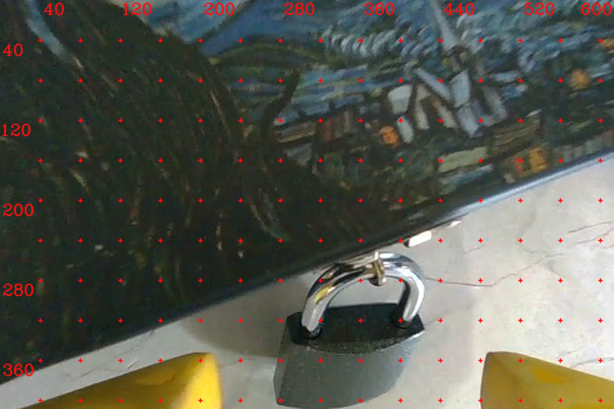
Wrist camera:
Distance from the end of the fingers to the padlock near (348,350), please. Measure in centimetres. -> 1.1 cm.
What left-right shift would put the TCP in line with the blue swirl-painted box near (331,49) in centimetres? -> 0.3 cm left.
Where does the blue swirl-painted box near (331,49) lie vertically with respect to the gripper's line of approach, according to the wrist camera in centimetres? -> 6.2 cm up.
